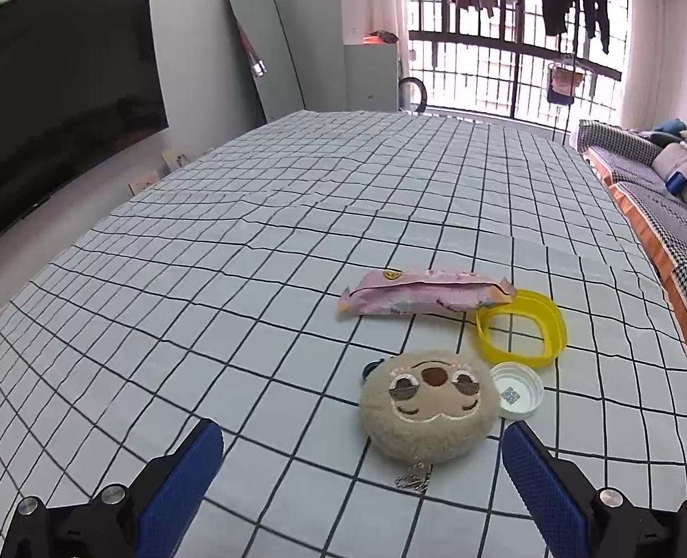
white cap (x, y):
[517, 397]
pixel of the pink wrapper:
[423, 291]
the spot at [461, 518] range from camera (centimetres):
14.3
nearer of the spot at [511, 189] and the checked tablecloth at [192, 286]:
checked tablecloth at [192, 286]
beige plush toy pixel:
[429, 405]
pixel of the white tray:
not in view
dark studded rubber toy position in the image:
not in frame
